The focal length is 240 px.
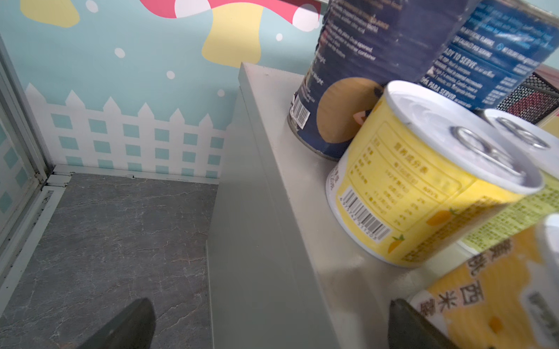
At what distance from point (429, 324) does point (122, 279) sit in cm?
44.9

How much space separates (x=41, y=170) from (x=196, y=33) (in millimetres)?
422

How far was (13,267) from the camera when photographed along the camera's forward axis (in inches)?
13.62

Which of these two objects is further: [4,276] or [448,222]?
[4,276]

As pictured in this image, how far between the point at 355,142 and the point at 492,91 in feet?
0.40

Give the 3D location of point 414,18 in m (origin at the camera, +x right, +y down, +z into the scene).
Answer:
(0.065, -0.071, 0.120)

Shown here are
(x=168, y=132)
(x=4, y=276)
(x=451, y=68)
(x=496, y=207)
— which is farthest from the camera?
(x=168, y=132)

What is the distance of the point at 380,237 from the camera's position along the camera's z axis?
116 millimetres

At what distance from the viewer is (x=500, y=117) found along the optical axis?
0.17 meters

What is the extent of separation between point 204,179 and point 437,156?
1.876 ft

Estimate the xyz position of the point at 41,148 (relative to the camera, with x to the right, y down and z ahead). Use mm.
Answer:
(-486, -49, 456)

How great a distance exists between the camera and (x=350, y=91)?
144 mm

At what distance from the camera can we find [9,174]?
1.352 feet

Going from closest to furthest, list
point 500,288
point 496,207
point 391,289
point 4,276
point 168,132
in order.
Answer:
1. point 500,288
2. point 496,207
3. point 391,289
4. point 4,276
5. point 168,132

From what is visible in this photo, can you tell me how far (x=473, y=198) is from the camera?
9.3 centimetres

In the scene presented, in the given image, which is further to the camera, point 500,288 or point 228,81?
point 228,81

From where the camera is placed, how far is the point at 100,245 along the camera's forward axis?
401mm

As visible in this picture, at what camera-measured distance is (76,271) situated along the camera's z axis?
36.3 centimetres

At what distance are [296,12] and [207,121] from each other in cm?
26.0

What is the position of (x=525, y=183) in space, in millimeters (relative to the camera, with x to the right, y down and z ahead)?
(98, 4, 99)

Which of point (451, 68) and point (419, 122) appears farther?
point (451, 68)

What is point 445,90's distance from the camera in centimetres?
17.4

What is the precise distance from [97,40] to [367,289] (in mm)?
497
